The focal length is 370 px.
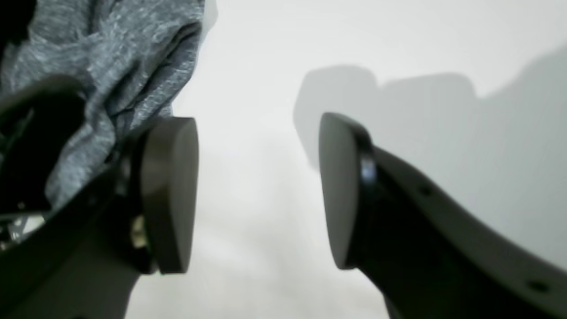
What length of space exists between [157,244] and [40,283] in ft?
0.101

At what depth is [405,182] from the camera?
0.267ft

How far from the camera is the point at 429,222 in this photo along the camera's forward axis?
70 mm

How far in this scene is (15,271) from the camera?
0.057 metres

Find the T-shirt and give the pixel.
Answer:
(91,1)

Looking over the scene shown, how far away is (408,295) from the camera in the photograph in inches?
3.01

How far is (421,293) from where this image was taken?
0.238ft

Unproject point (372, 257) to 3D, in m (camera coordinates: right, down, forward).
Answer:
(0.021, 0.023, 0.088)

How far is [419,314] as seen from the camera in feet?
0.241

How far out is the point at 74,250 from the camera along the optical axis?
0.063 metres

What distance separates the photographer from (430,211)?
72 millimetres

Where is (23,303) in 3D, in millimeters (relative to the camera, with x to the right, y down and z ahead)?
(-38, 21, 51)
